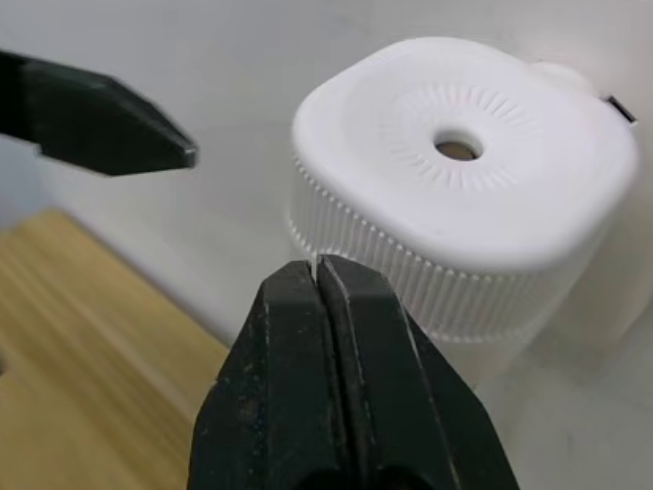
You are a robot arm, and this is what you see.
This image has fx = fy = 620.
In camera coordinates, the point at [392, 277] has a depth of one hundred one millimetres.
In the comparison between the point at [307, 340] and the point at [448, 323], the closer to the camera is the point at [307, 340].
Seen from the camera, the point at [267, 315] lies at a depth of seventy-seven millimetres.
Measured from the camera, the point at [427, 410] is sixty-seven millimetres away.
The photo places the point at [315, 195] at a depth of one hundred thirteen millimetres.
